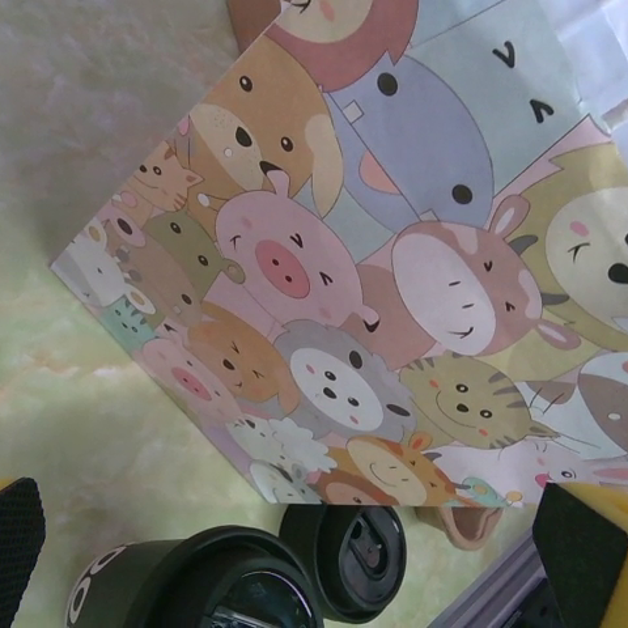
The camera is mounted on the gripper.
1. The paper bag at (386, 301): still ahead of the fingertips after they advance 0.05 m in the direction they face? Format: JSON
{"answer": true}
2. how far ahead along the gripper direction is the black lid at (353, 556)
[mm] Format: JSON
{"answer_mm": 143}
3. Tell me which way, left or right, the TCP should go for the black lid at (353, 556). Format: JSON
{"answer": "right"}
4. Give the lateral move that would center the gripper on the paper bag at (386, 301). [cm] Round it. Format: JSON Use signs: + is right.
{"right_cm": 3}
